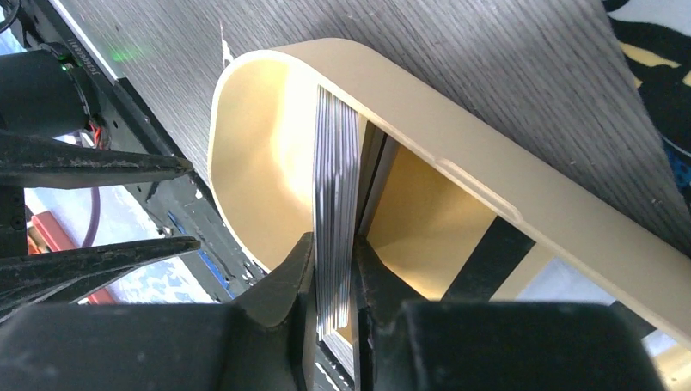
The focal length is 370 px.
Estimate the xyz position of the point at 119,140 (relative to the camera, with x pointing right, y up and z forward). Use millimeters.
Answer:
(-178, 43, 288)

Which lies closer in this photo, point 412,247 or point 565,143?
point 565,143

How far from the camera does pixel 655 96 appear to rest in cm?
8.3

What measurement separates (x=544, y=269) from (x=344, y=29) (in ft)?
0.377

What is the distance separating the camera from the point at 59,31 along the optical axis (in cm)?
26.9

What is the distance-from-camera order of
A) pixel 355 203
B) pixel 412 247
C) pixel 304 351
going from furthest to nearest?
pixel 412 247 → pixel 355 203 → pixel 304 351

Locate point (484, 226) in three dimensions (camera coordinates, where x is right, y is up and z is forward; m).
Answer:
(0.051, -0.011, 0.137)

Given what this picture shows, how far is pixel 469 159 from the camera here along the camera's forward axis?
0.098 m

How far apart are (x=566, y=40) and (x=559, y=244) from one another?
0.193 feet

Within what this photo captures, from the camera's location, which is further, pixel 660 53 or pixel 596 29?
pixel 596 29

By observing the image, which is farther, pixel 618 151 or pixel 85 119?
pixel 85 119

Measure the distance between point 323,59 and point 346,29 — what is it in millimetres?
39

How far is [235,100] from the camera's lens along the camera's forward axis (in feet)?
0.466

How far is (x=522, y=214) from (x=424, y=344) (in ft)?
0.212

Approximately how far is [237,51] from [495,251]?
0.148 m

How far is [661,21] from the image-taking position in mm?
72

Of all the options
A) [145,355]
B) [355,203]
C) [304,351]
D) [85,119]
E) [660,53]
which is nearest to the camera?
[145,355]

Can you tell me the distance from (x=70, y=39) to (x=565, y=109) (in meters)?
0.325

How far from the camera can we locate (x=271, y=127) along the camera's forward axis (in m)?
0.170

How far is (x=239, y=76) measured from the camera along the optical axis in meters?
0.132

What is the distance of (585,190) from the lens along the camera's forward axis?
111 millimetres

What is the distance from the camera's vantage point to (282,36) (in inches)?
6.34

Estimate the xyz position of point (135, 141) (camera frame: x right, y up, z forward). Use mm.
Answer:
(-156, 40, 273)
